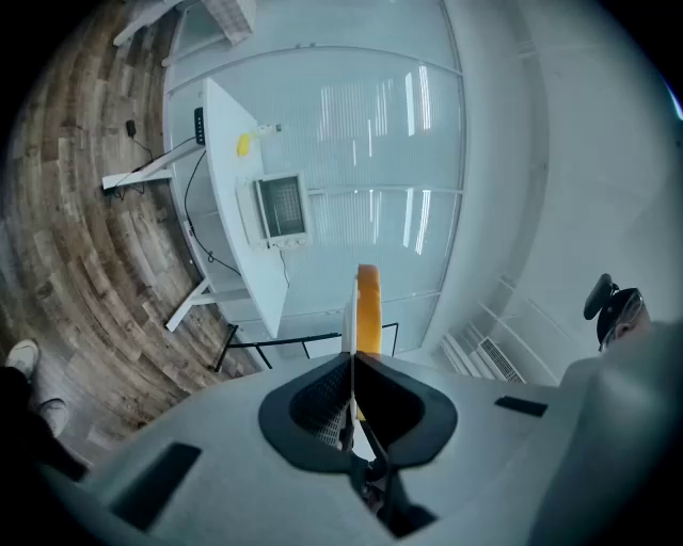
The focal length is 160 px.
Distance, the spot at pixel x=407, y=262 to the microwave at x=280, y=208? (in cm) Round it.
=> 116
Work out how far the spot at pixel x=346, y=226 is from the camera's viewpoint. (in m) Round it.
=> 1.20
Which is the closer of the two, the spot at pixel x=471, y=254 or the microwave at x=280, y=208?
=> microwave at x=280, y=208
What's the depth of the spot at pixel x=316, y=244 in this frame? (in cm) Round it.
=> 123
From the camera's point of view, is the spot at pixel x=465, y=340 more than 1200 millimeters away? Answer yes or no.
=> Yes.
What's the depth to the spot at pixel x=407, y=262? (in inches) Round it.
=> 57
